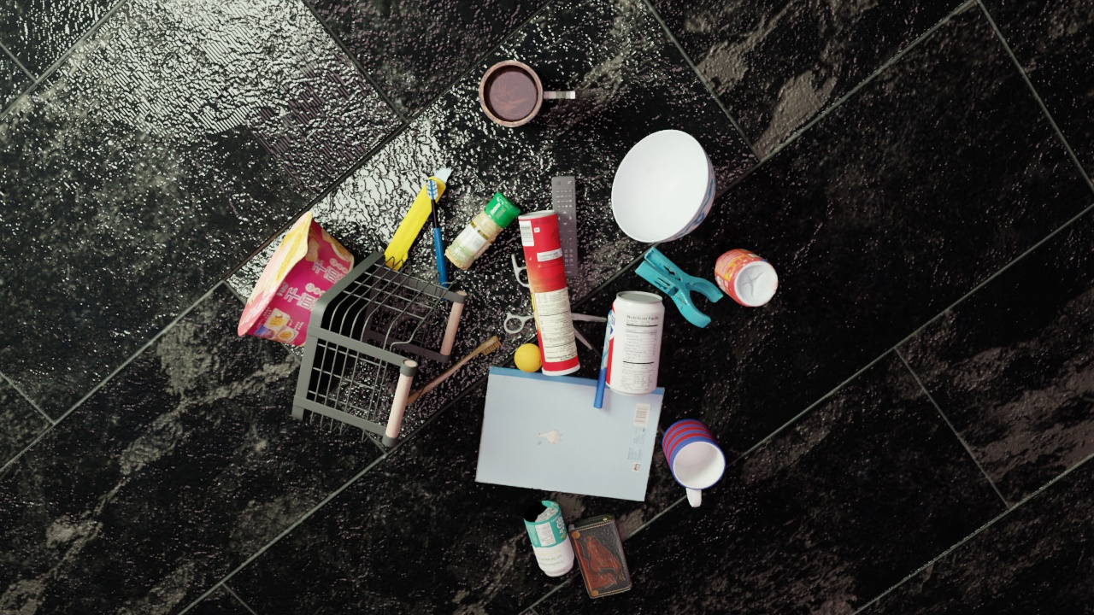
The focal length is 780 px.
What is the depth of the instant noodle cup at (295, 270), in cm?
99.8
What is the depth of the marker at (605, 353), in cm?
109.9
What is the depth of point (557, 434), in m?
1.129
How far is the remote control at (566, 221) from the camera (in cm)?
105.4
